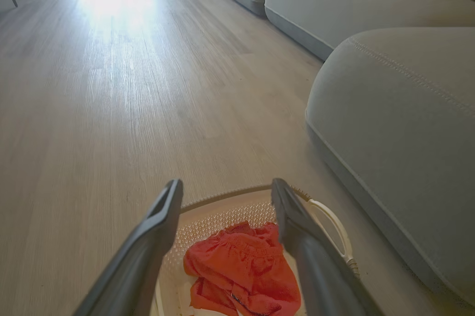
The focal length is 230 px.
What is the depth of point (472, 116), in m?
0.304
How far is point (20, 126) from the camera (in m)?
0.727
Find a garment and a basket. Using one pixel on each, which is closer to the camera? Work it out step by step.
Garment: pixel (244, 288), depth ~ 36.7 cm
Basket: pixel (240, 205), depth ~ 44.1 cm
Comparison: 36.7 < 44.1
Closer to the camera: garment
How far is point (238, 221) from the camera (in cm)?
46.7
